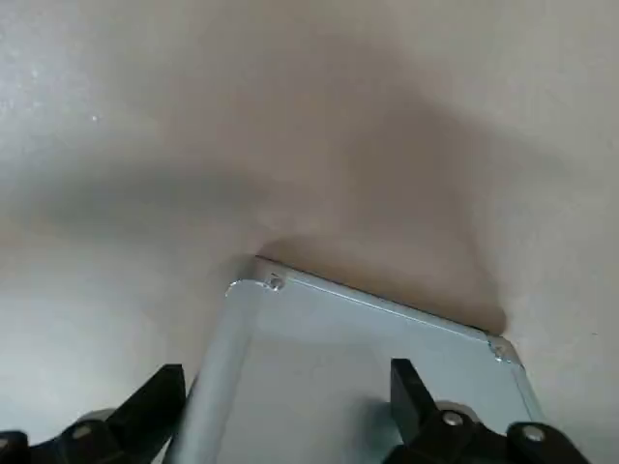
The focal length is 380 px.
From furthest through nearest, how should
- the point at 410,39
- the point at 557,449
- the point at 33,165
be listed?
the point at 33,165 → the point at 410,39 → the point at 557,449

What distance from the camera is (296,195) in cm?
17.0

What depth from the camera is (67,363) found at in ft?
0.885

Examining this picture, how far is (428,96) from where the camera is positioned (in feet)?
0.456

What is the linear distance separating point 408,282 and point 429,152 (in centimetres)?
7.1

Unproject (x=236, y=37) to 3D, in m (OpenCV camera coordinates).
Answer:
(-0.027, -0.071, 0.133)

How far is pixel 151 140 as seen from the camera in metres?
0.161

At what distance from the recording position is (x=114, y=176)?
173 millimetres

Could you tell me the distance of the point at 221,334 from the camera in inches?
5.69

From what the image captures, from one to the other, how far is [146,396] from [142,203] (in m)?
0.098

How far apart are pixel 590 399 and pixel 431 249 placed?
0.163 m

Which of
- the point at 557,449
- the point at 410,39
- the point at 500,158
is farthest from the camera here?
the point at 500,158

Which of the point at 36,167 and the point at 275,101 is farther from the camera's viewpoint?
the point at 36,167

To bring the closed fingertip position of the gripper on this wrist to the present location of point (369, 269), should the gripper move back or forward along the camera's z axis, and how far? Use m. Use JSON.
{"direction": "forward", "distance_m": 0.034}

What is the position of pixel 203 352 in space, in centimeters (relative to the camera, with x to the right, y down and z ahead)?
(-7.0, 7.8, 24.5)

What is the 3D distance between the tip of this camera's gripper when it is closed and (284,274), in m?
0.043

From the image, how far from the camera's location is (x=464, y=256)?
18.0 cm

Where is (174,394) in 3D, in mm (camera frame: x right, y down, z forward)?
(-48, 57, 131)

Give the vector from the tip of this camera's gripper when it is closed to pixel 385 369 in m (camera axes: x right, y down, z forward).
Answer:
(0.040, 0.003, 0.002)

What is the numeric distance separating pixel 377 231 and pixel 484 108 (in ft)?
0.223

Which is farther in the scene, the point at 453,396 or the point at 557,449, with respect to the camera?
the point at 453,396

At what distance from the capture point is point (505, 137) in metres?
0.145

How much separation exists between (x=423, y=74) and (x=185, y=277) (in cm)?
15.5

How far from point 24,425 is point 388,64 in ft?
1.388

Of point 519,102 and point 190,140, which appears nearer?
point 519,102

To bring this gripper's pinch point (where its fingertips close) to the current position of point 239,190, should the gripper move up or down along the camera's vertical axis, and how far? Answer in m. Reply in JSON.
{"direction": "up", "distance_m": 0.074}

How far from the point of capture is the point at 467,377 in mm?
170
